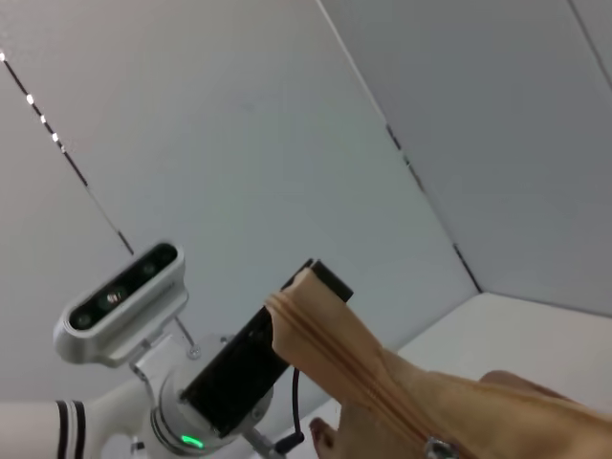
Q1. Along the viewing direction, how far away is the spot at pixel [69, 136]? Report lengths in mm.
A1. 745 mm.

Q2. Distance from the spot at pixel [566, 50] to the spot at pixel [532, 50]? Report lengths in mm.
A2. 39 mm.

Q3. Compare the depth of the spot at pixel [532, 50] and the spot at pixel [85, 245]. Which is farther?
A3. The spot at pixel [85, 245].

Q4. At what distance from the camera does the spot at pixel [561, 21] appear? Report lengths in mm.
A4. 498 mm.

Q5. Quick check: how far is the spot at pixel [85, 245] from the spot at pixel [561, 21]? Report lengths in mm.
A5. 602 mm.

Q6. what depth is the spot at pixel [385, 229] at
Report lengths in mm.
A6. 863 mm.

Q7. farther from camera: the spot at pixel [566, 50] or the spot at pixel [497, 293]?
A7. The spot at pixel [497, 293].

